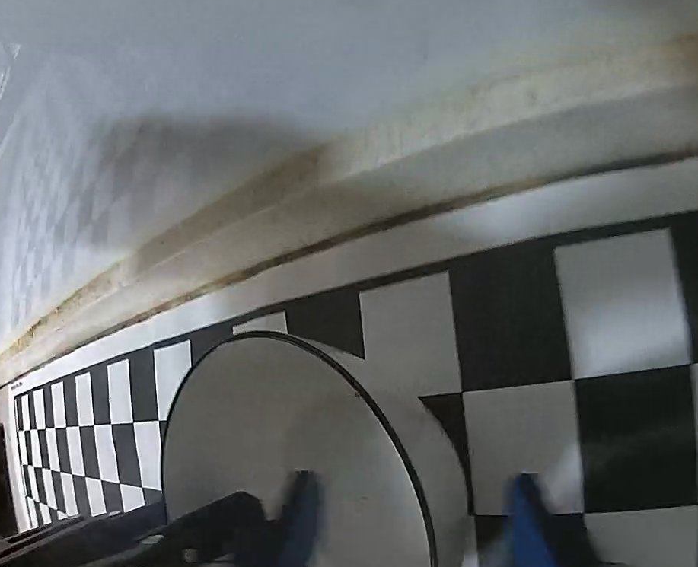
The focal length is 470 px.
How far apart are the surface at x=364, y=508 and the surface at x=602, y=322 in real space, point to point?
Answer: Somewhere around 106 mm.
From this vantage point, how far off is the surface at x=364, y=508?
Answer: About 159 mm from the camera.
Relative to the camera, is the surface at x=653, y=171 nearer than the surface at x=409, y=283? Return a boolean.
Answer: true
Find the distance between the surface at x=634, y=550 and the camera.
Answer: The camera is 104 mm from the surface at x=634, y=550.
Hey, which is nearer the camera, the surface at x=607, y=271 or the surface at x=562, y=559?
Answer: Should be the surface at x=562, y=559.
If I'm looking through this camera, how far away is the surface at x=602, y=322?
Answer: Looks like 124 mm.
